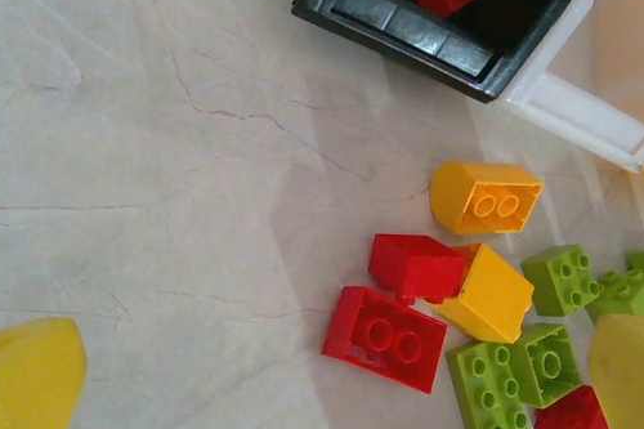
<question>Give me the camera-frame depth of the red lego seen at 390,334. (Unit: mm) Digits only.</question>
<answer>219</answer>
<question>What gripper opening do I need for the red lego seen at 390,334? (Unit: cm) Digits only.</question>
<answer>3.1</answer>
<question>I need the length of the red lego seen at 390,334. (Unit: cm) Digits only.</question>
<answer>5.2</answer>
